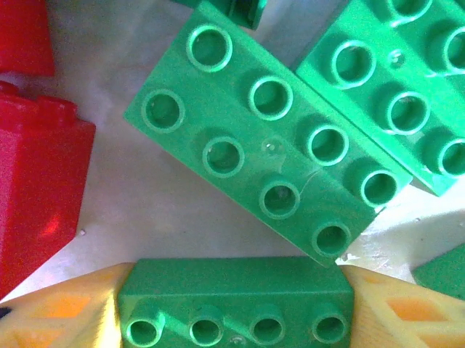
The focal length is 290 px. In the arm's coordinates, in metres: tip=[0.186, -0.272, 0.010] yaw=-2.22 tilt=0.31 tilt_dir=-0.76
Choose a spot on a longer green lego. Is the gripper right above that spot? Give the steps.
Longer green lego: pixel (269, 156)
Where the gripper would land: (235, 262)
Error right in the picture: about 0.007 m
Error up in the picture: about 0.039 m
Picture right, in the arm's axes = (cos(yaw), sin(yaw)) = (cos(-2.22), sin(-2.22)) = (-0.605, -0.797)
Picture up, in the arm's axes = (-sin(yaw), cos(yaw)) = (0.797, -0.605)
Move = error right * picture right + error up * picture up = 0.007 * (-0.605, -0.797) + 0.039 * (0.797, -0.605) = (0.027, -0.029) m
Target = tip + move = (0.186, -0.272) + (0.027, -0.029) = (0.213, -0.301) m
Length of the move = sqrt(0.027^2 + (-0.029)^2) = 0.040 m
Lined up (within 0.02 m)? 0.040 >= 0.02, so no
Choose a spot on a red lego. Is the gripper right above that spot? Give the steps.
Red lego: pixel (36, 188)
Where the gripper would land: (235, 262)
Error right in the picture: about -0.046 m
Error up in the picture: about 0.031 m
Picture right, in the arm's axes = (cos(yaw), sin(yaw)) = (cos(-2.22), sin(-2.22)) = (-0.605, -0.797)
Picture up, in the arm's axes = (-sin(yaw), cos(yaw)) = (0.797, -0.605)
Move = error right * picture right + error up * picture up = -0.046 * (-0.605, -0.797) + 0.031 * (0.797, -0.605) = (0.053, 0.018) m
Target = tip + move = (0.186, -0.272) + (0.053, 0.018) = (0.239, -0.254) m
Length of the move = sqrt(0.053^2 + 0.018^2) = 0.056 m
Lined up (within 0.02 m)? 0.056 >= 0.02, so no
